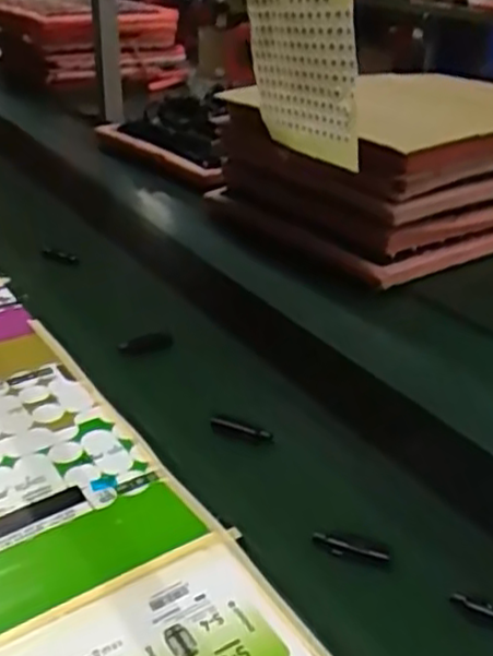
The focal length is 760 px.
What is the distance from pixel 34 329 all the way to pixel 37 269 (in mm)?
205

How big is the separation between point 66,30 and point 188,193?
30.58 inches

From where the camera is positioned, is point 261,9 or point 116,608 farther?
point 116,608

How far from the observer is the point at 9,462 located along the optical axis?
619 mm

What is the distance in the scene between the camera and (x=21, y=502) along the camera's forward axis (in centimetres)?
58.3

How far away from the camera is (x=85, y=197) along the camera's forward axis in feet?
4.53

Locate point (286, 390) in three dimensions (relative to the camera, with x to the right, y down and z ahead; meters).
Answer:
(0.038, 0.059, 0.720)

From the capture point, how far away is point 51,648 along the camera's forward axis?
0.47 metres

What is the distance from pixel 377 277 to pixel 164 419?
35.7 centimetres

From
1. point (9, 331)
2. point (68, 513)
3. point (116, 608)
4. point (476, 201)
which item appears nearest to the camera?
point (116, 608)

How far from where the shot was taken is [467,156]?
0.90 meters

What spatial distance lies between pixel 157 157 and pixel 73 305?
0.41 meters

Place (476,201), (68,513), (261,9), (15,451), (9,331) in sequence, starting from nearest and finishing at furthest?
1. (261,9)
2. (68,513)
3. (15,451)
4. (9,331)
5. (476,201)

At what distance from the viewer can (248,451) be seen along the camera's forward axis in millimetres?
653

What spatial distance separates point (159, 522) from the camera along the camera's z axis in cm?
55.8

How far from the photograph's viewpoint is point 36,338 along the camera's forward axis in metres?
0.78

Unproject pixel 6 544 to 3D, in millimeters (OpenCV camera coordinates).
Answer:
(-168, 151, 544)

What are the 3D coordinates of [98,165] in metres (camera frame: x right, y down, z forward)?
(-0.254, -0.281, 1.303)

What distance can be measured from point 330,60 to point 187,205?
99.9 cm

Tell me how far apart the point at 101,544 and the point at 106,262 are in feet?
1.70

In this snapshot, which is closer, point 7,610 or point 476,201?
point 7,610

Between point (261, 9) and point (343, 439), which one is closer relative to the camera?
point (261, 9)

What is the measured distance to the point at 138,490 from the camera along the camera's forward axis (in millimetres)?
590
